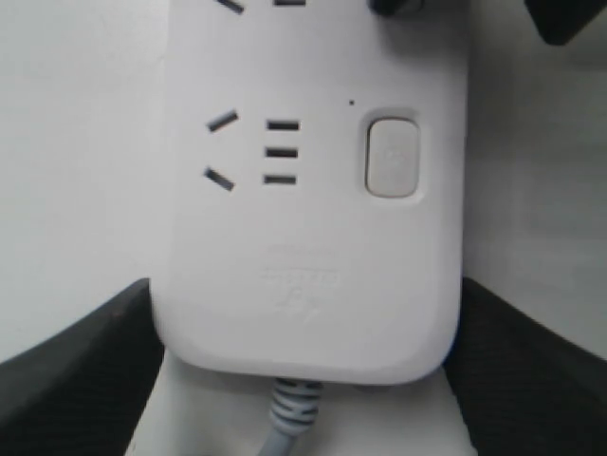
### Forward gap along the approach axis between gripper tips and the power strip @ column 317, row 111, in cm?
0.6

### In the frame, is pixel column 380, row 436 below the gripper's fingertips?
yes

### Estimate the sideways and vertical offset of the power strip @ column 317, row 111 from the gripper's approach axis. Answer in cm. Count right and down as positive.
0.2, -5.5

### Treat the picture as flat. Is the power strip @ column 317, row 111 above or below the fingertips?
above

